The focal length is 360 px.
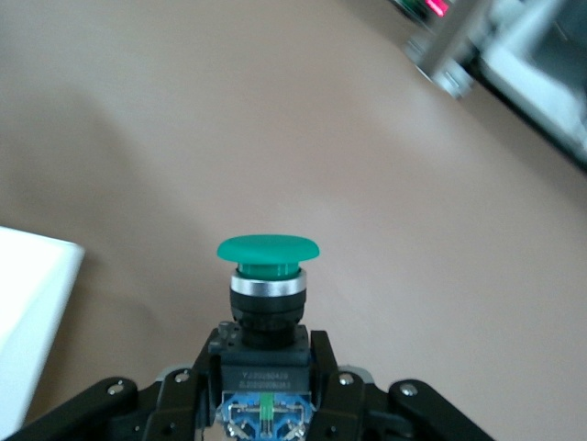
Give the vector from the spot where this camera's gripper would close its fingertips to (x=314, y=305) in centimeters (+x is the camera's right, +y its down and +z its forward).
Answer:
(3.0, 2.6, 20.2)

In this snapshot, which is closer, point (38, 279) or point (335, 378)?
point (335, 378)

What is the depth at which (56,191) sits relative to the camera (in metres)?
0.35

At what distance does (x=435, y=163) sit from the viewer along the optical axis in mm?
401

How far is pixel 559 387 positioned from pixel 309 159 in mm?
348

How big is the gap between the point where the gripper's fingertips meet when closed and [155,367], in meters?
0.21

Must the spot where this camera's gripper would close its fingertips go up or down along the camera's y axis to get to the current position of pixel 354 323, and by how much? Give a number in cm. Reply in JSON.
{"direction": "down", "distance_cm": 4.5}

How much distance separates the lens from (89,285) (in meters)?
0.33

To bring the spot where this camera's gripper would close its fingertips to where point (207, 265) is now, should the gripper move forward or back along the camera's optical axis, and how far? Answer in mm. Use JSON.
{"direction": "forward", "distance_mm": 188}

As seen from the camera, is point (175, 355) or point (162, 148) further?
point (162, 148)

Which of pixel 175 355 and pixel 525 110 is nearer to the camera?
pixel 175 355

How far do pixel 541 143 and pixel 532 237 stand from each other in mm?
113

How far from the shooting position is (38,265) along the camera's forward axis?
296mm

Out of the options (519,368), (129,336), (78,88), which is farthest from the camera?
(78,88)

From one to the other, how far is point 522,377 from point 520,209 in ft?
0.58

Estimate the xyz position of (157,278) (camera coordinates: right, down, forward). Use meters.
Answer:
(-0.134, 0.055, 0.341)

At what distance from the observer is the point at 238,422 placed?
0.422ft

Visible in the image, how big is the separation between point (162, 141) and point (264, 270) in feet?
0.99

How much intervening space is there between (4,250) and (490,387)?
0.47 m

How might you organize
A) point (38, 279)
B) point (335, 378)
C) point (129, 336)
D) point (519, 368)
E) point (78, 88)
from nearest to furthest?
1. point (335, 378)
2. point (38, 279)
3. point (129, 336)
4. point (519, 368)
5. point (78, 88)

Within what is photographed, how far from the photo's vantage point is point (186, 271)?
0.35 meters

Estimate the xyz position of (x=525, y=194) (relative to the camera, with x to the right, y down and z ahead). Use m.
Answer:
(0.258, -0.031, 0.396)

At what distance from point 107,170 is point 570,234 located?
0.50m

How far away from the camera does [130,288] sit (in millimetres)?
335

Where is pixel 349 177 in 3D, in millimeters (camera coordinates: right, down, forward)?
(60, -49, 392)

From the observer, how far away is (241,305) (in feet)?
0.44

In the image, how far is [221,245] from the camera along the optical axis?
139 millimetres
